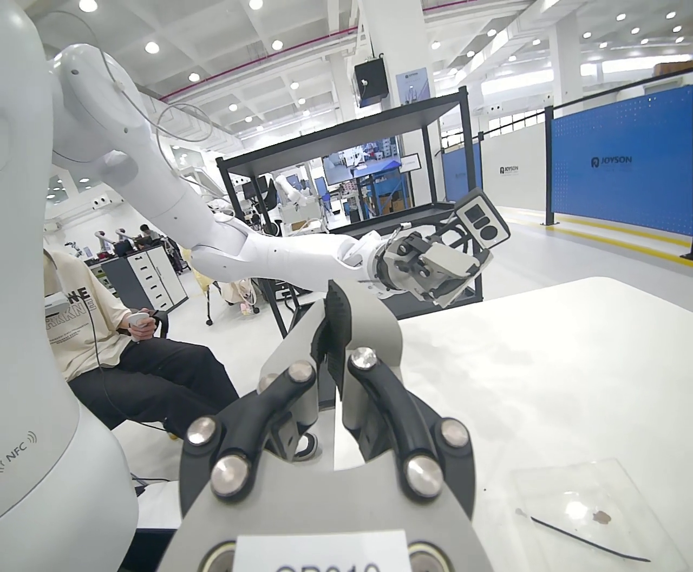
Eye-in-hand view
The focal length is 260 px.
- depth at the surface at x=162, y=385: 2.5 feet.
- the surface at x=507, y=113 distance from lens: 11.2 feet.
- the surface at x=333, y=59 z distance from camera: 11.8 feet.
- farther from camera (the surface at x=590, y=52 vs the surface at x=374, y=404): The surface at x=590, y=52.
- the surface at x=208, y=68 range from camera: 10.6 feet.
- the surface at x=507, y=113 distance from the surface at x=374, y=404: 14.9 feet.
